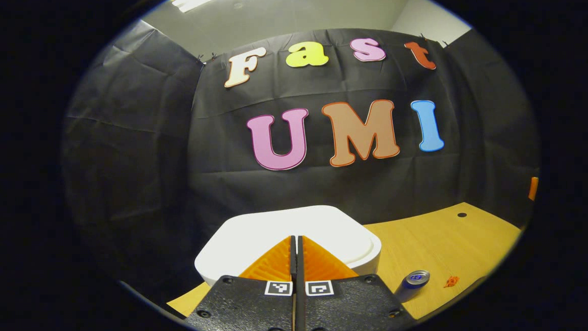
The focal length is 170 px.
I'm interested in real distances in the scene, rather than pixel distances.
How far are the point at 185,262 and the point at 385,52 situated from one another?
1.619 m

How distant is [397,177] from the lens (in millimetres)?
598

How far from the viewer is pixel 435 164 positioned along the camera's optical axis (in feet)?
1.740

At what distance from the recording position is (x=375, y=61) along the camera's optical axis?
0.546m

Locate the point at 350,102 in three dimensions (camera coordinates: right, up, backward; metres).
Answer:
(0.239, 0.304, -0.604)

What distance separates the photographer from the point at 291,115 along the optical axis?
0.661 metres

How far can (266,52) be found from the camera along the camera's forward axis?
2.303 ft

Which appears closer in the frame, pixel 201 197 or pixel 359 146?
pixel 359 146

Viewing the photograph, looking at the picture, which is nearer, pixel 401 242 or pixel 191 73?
pixel 401 242

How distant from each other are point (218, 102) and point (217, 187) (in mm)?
538

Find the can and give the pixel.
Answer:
[414,282]

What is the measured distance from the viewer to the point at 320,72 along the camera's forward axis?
2.058 feet

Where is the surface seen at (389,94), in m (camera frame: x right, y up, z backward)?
(0.426, 0.361, -0.554)

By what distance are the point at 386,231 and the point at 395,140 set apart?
1.428ft

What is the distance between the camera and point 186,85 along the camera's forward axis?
677mm

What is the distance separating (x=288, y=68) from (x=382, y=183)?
766 millimetres

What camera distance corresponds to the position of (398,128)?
56.8 centimetres

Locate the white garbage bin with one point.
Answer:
(329,226)

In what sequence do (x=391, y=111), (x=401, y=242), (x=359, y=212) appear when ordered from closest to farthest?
1. (x=401, y=242)
2. (x=391, y=111)
3. (x=359, y=212)
